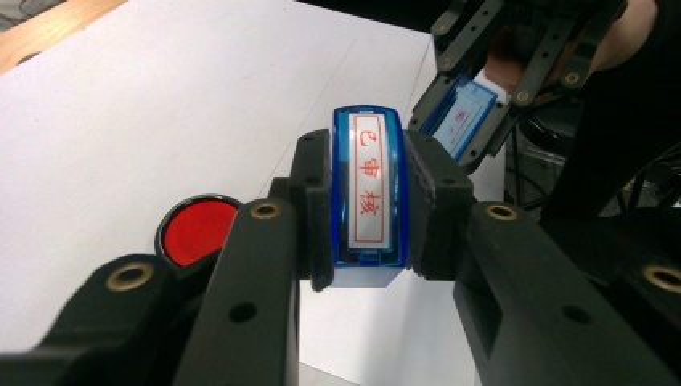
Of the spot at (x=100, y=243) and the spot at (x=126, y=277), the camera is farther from the spot at (x=100, y=243).
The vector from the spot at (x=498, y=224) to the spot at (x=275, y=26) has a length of 17.9in.
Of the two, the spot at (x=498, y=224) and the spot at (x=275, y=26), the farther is the spot at (x=275, y=26).
